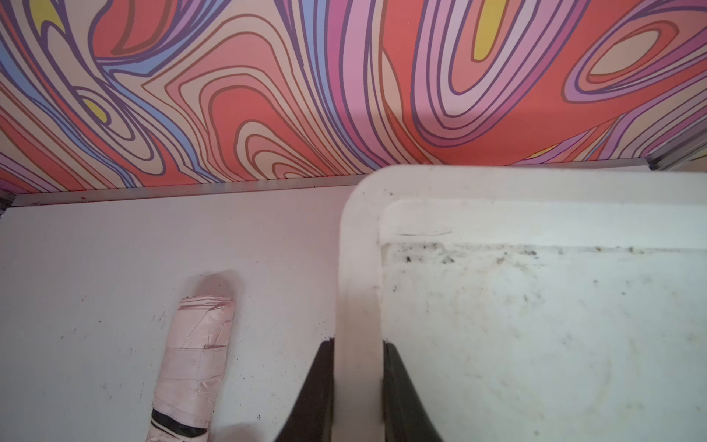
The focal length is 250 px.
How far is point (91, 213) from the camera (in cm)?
38.9
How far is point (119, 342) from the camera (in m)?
0.314
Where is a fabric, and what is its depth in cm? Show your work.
Position in the image: (192, 369)
Edge pixels: (161, 363), (222, 377)
Size in the image = √((222 − 161)² + (377 − 363)²) = 63 px
Real size ≈ 6.7 cm
Depth = focal length × real size ÷ size in the image = 250 × 6.7 ÷ 63 = 26.6 cm
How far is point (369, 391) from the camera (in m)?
0.075
